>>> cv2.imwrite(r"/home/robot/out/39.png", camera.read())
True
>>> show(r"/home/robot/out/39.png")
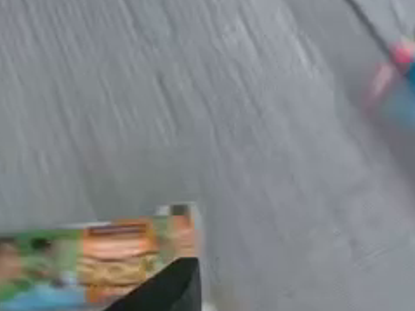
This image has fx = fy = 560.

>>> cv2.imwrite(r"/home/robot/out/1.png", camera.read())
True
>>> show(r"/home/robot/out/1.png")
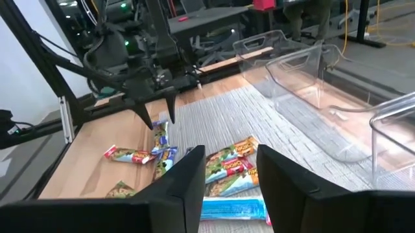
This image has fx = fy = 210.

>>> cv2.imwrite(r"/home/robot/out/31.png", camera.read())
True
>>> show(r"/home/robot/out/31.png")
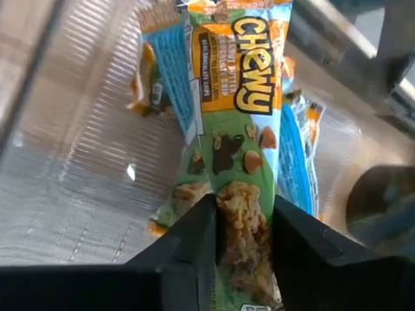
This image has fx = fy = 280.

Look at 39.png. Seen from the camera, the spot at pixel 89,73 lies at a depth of 0.274 m.
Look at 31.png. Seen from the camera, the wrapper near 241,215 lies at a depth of 0.084 m.
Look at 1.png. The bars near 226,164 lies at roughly 0.361 m from the camera.
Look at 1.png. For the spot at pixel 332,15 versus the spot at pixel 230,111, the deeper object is the spot at pixel 332,15.
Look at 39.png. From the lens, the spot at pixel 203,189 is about 0.247 m away.
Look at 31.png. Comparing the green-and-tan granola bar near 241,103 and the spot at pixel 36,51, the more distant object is the spot at pixel 36,51.
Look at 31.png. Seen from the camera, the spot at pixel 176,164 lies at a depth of 0.179 m.
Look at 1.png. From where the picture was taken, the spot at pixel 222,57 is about 3.190 m away.
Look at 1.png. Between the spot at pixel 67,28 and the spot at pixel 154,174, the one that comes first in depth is the spot at pixel 154,174.
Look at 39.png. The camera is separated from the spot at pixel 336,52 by 0.255 m.
